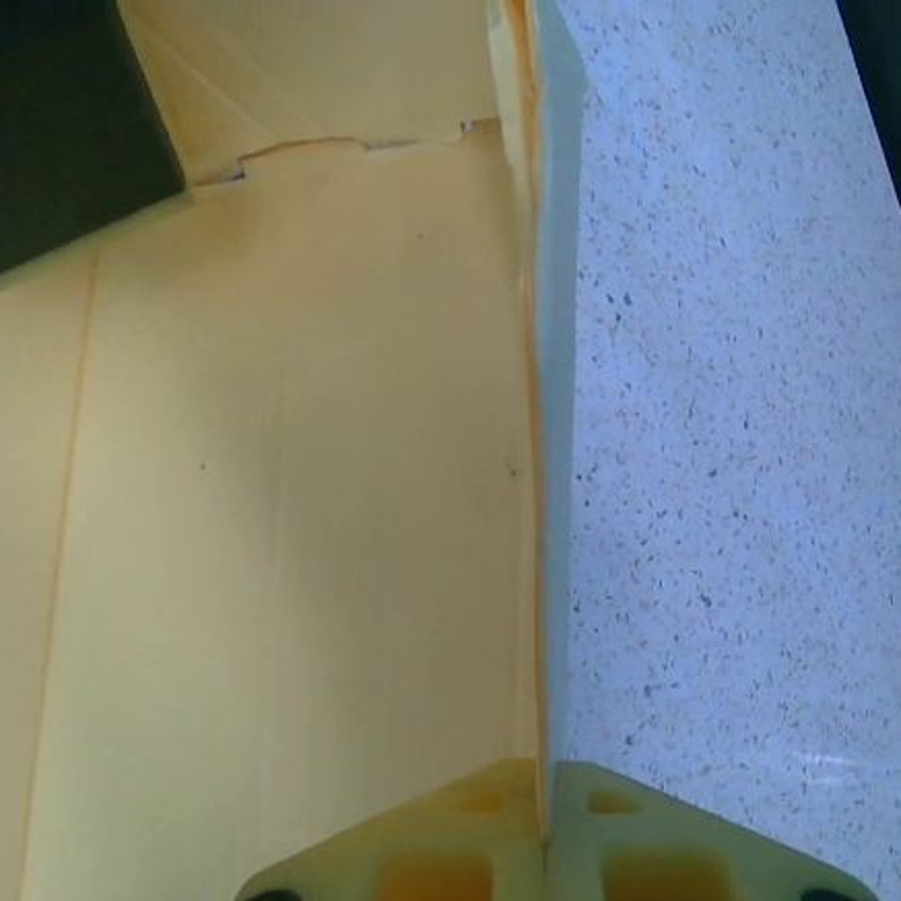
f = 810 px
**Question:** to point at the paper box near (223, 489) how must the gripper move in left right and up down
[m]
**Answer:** left by 0.059 / up by 0.008

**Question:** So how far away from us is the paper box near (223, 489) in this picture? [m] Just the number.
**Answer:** 0.149

